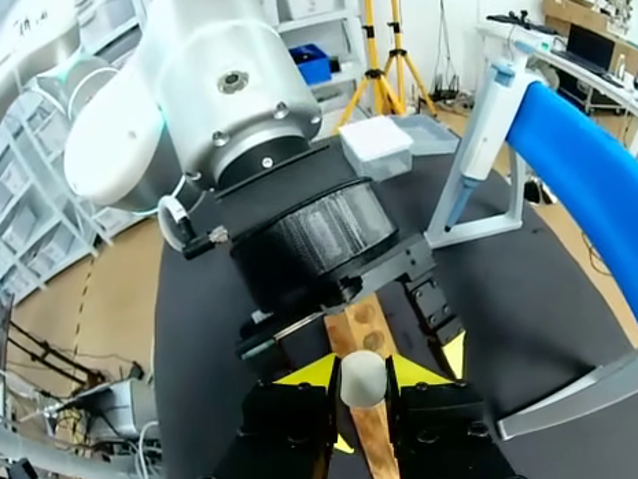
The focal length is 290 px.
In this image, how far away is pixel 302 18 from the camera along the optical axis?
128.4cm

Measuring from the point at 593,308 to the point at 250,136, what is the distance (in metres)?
0.457

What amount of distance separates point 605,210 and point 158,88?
30.7 centimetres

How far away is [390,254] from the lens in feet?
0.522

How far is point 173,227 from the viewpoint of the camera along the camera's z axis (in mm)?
234

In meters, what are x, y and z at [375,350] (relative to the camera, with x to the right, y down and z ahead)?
(0.050, 0.103, 0.250)

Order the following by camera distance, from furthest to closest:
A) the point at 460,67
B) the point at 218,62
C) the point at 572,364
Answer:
the point at 460,67 → the point at 572,364 → the point at 218,62

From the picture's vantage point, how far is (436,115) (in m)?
2.097

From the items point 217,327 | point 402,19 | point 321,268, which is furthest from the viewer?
point 402,19

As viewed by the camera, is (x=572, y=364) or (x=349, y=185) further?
(x=572, y=364)

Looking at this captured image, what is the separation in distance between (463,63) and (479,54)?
19.3cm

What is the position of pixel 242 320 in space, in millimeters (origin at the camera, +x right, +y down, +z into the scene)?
(-115, 116, 404)

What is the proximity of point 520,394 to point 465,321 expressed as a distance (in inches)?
4.73

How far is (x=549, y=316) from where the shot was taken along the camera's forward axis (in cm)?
28.1

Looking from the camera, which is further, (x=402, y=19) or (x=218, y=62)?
(x=402, y=19)

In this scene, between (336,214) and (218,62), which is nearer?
(336,214)

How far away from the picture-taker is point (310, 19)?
4.233 feet

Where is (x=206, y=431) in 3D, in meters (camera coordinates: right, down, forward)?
(-0.163, 0.250, 0.305)

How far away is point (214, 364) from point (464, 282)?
0.369 m

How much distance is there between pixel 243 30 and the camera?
0.140 meters

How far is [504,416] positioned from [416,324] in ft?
0.534

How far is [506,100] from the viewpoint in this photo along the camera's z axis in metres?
0.185

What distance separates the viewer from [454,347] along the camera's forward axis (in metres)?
0.166
